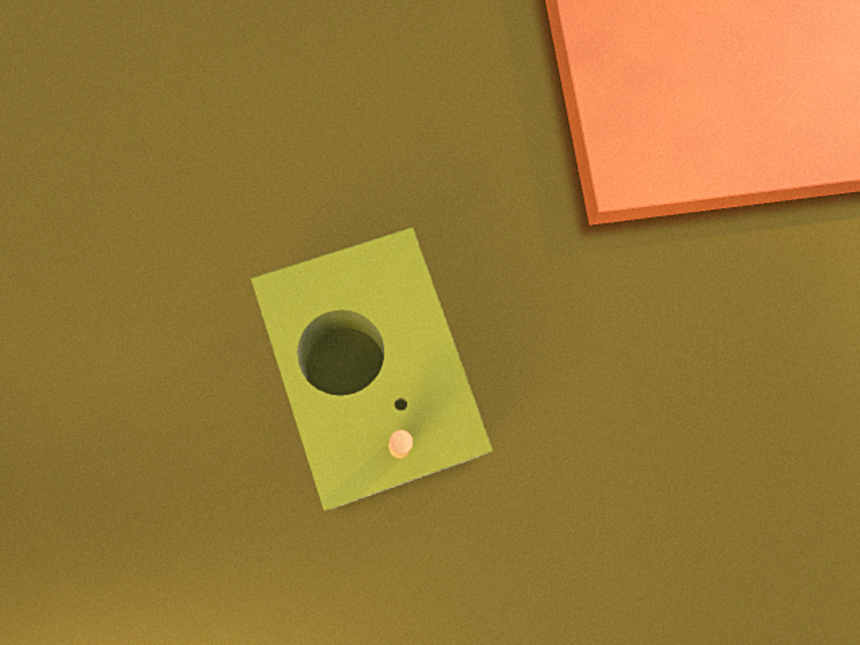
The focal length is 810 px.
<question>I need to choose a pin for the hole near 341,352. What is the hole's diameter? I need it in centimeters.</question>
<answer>3</answer>
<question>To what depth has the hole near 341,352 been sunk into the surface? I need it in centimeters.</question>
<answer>3</answer>
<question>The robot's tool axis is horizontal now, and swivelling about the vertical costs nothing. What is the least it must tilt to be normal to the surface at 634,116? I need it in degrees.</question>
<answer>90</answer>
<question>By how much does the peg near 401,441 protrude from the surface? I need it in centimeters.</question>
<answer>3</answer>
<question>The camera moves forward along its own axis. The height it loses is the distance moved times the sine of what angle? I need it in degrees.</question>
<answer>78</answer>
